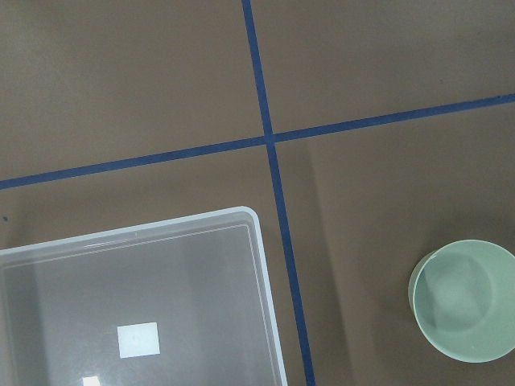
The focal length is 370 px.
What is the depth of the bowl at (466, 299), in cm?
37.3
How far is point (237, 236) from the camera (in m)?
0.419
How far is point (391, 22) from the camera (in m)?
0.430
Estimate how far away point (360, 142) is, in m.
0.423
